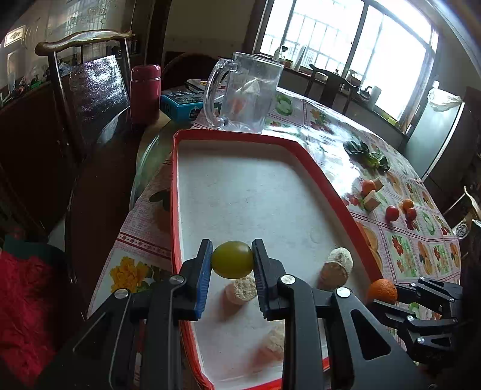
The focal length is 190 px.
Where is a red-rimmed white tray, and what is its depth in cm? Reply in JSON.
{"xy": [325, 180], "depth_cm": 24.2}
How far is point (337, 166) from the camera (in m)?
0.340
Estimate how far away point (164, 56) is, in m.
1.292
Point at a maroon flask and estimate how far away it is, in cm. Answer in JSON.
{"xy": [145, 93], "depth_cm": 30.4}
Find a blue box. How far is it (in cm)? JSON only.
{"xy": [180, 105], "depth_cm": 30.1}
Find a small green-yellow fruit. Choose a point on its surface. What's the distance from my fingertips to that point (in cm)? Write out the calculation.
Where the fingertips would meet: at (230, 245), depth ≈ 13.1 cm
Small green-yellow fruit: at (232, 259), depth ≈ 10.7 cm
Forward = object depth - fingertip depth = 10.7 - 13.1 = -2.4 cm
Right of the fingertips ≈ 0.1 cm
Down from the fingertips ≈ 0.3 cm
Straight-line distance = √(forward² + right² + down²) = √((-2.4)² + 0.1² + 0.3²) = 2.4 cm
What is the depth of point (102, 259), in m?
0.153
